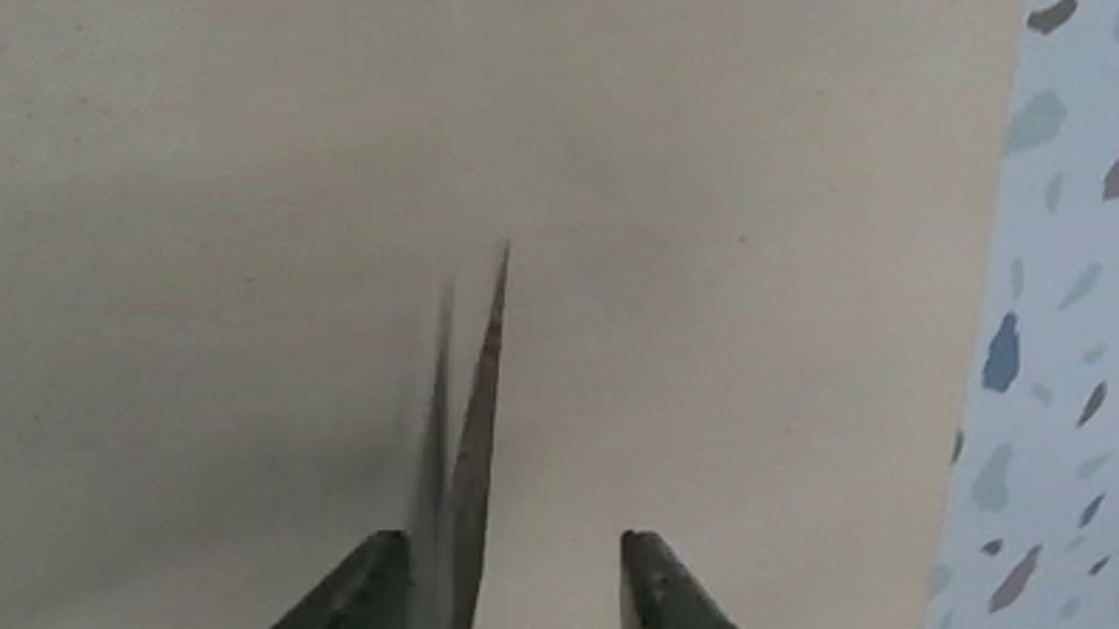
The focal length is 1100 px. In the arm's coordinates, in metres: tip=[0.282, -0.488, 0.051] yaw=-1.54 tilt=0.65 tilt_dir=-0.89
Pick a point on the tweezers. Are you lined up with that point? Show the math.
Tweezers: pixel (474, 430)
Where the gripper would land if lowered vertically: (418, 448)
Gap right in the picture ≈ 0.010 m
Gap up in the picture ≈ 0.000 m
Picture right, in the arm's axes = (cos(yaw), sin(yaw)) = (cos(-1.54), sin(-1.54)) = (0.031, -1.000)
Picture up, in the arm's axes = (-sin(yaw), cos(yaw)) = (1.000, 0.031)
Move = gap right × picture right + gap up × picture up = 0.010 × (0.031, -1.000) + 0.000 × (1.000, 0.031) = (0.000, -0.010) m
New position = tip + move = (0.282, -0.488) + (0.000, -0.010) = (0.282, -0.498) m
Length of the move = √(0.000² + (-0.010)²) = 0.010 m
Lined up (within 0.02 m)? 0.010 < 0.02, so yes
